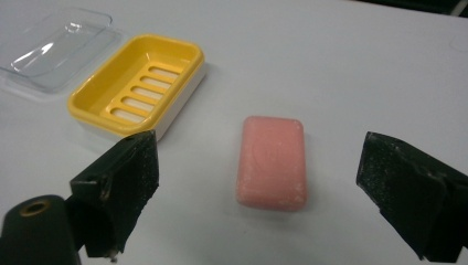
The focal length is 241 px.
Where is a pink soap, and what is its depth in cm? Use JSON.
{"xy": [273, 161], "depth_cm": 18.5}
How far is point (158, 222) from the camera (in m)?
0.191
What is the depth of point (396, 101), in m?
0.257
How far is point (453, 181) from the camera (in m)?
0.059
